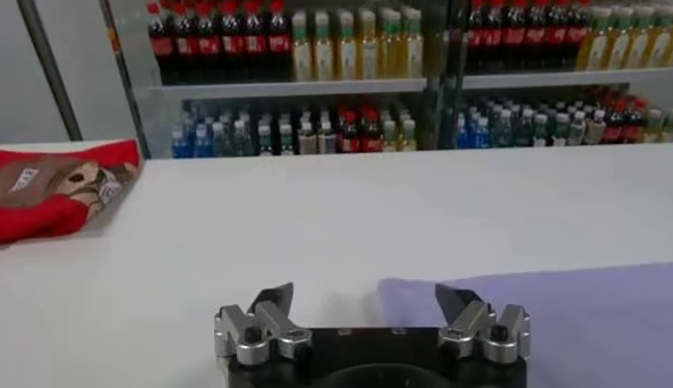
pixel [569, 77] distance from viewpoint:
1.271 m.
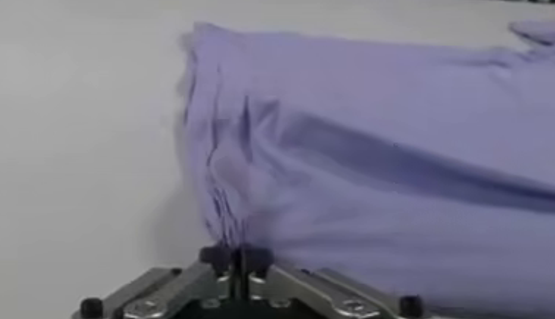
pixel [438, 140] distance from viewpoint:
0.360 m.
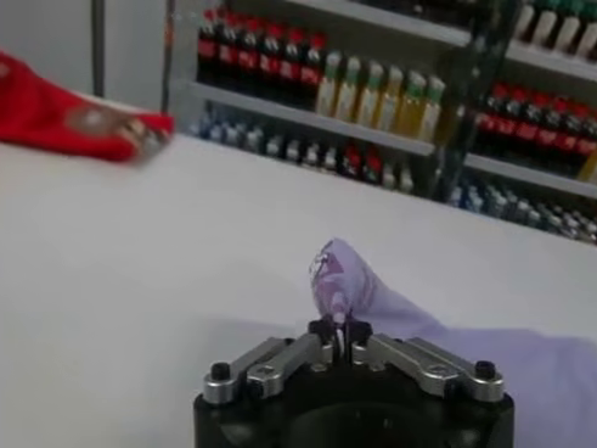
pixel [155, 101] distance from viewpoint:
2.148 m.
